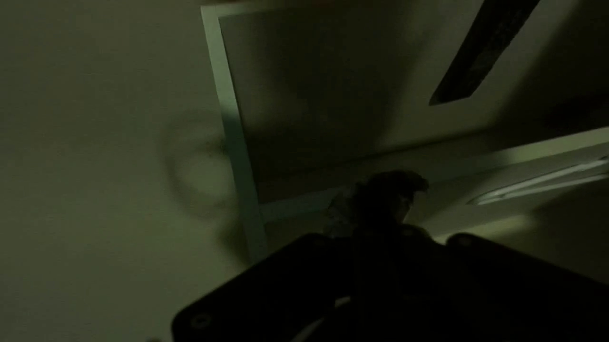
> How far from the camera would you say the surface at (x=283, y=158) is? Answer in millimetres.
The depth is 605 mm.
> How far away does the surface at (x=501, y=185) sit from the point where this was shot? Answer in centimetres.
The depth is 33.9 cm.
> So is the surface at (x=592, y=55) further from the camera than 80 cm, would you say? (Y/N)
N
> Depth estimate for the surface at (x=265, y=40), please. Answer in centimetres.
It's about 33.9 cm away.
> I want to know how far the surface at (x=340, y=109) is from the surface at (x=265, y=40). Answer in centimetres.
roughly 18.7 cm
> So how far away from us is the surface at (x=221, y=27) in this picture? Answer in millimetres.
About 308 mm from the camera.
